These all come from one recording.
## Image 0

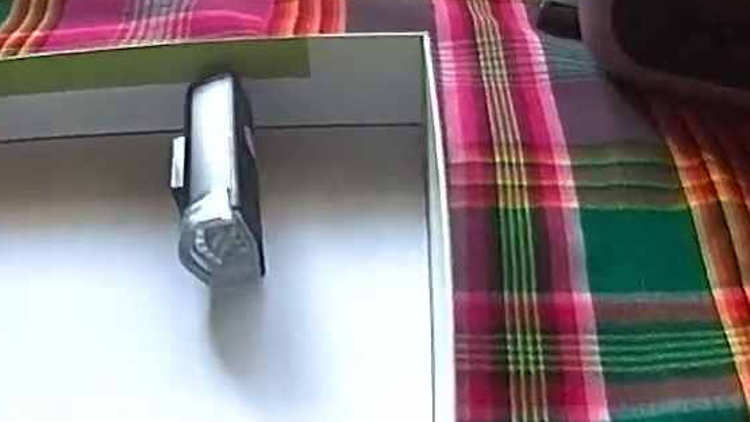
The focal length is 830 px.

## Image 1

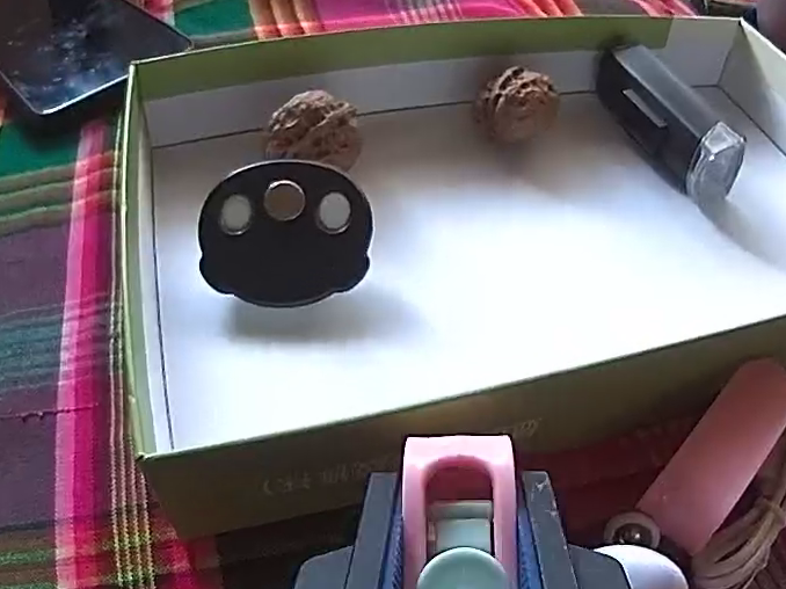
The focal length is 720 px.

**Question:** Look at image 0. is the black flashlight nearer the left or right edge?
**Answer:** left

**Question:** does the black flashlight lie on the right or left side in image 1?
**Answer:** right

